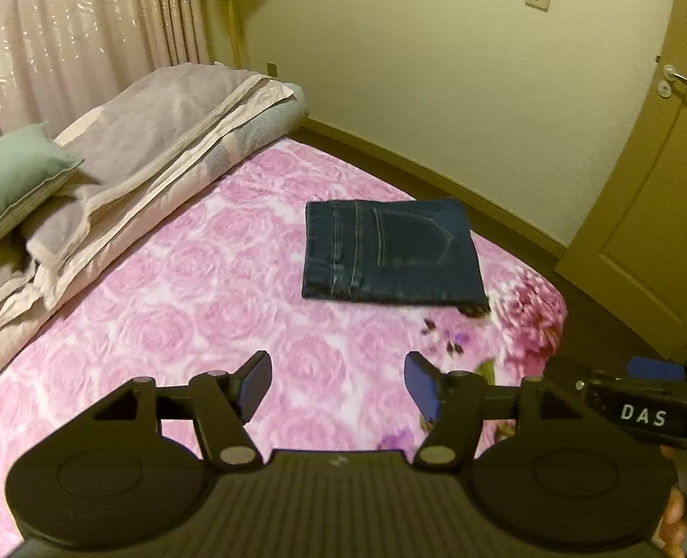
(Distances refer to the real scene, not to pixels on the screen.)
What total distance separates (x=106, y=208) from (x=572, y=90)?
1.42 m

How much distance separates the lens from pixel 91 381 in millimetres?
454

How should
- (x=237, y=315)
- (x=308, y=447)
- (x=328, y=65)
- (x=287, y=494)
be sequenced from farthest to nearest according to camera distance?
1. (x=328, y=65)
2. (x=237, y=315)
3. (x=308, y=447)
4. (x=287, y=494)

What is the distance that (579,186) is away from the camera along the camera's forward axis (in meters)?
1.08

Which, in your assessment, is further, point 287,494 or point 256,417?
point 256,417

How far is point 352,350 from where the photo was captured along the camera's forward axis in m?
0.52

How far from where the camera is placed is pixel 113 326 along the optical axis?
0.52m

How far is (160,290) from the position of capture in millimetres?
575

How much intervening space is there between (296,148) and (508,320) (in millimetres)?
627

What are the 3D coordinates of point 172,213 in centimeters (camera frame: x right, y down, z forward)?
(-38.6, -14.8, 69.8)

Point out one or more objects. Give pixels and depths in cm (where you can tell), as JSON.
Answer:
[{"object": "door", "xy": [656, 212]}, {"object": "pink floral bedspread", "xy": [185, 303], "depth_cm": 56.0}, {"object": "green pillow", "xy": [16, 180]}]

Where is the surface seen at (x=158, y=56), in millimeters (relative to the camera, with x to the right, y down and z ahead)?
(-833, -1010, 1139)

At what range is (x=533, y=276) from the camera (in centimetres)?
60.9

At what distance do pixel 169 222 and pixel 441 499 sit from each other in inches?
30.19

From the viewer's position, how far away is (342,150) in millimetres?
1669

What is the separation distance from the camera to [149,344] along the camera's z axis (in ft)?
1.67

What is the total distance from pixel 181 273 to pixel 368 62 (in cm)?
123.2

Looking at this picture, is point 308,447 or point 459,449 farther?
point 308,447
